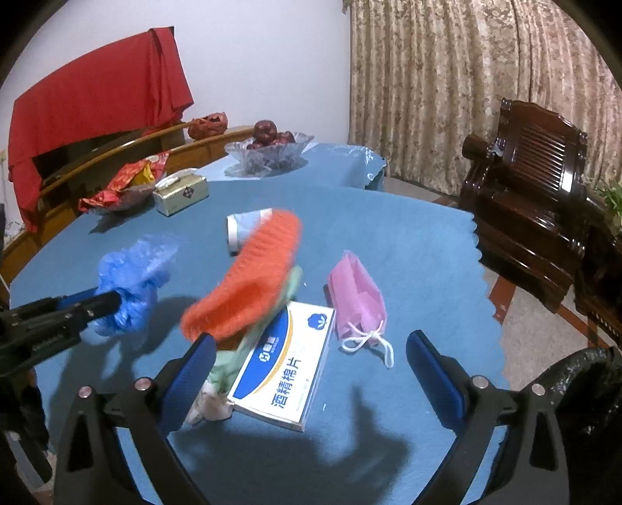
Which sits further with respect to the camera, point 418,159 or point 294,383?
point 418,159

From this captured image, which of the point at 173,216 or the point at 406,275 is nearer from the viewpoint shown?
the point at 406,275

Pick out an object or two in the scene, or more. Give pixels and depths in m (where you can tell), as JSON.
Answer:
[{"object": "orange foam net", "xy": [248, 287]}, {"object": "tissue box", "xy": [180, 194], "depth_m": 0.452}, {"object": "pink face mask", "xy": [357, 303], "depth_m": 0.201}, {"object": "white cup", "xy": [241, 233], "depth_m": 0.301}, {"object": "black bin bag", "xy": [583, 396]}, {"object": "glass fruit bowl", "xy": [268, 156]}]

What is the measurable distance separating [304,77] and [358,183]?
1.67 m

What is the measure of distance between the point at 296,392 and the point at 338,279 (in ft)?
0.37

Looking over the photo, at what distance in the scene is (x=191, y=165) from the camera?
1128 mm

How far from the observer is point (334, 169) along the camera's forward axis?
2.103 feet

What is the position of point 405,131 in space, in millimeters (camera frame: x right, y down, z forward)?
(866, -1227, 1816)

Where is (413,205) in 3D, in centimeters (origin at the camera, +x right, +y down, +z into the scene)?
(18.7, -10.8, 39.8)

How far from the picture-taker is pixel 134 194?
448 millimetres

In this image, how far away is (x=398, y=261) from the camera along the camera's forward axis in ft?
0.97

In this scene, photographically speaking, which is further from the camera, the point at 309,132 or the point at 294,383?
the point at 309,132

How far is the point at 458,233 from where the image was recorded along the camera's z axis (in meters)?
0.34

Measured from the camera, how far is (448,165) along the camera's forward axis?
1.68 m

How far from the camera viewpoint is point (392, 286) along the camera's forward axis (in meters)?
0.26

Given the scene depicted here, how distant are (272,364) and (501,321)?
103.0cm

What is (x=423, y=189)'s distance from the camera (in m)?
1.89

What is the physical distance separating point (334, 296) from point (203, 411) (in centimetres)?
15.3
